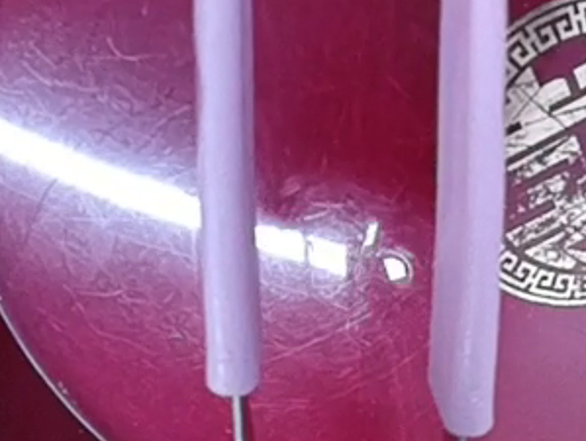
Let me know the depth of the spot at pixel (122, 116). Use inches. 5.0
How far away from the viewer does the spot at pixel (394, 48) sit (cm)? 11.8
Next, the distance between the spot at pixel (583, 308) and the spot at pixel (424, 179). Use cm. 5.1
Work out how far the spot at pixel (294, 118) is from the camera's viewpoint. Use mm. 125
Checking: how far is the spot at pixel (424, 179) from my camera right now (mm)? 130
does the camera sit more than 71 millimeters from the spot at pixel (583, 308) Yes
